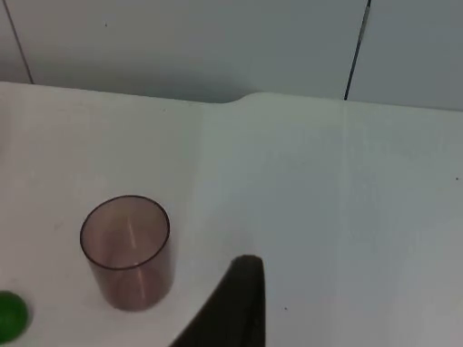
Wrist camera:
**Question:** In a vertically flipped version of this photo, is the cup on the right or left? Format: JSON
**Answer:** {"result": "left"}

**Question:** If the gripper is at the image centre, which way, right or left, must it move in the image to reach the cup? Format: JSON
**Answer:** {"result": "left"}

**Question:** Reading the photo as a north-up map, which of the cup or the green ball would you reach first when walking in from its southern edge? Format: JSON
**Answer:** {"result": "the green ball"}

